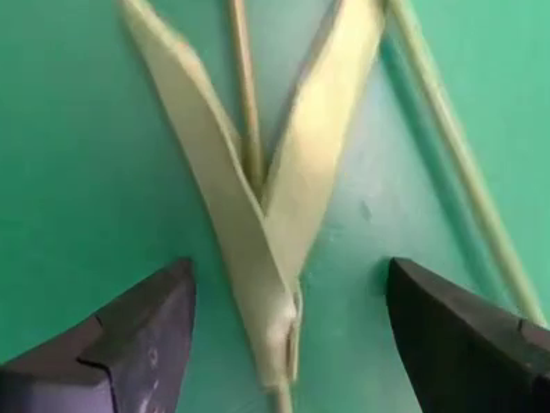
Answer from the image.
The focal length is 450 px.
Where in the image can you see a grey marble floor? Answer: Not in frame.
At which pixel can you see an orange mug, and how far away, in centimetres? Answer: No orange mug visible.
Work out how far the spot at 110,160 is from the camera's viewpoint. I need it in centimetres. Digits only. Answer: 10.9
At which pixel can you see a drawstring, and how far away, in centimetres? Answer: No drawstring in view.
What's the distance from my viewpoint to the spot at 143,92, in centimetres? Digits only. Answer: 10.9
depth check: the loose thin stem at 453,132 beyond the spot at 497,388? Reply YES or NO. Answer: YES.
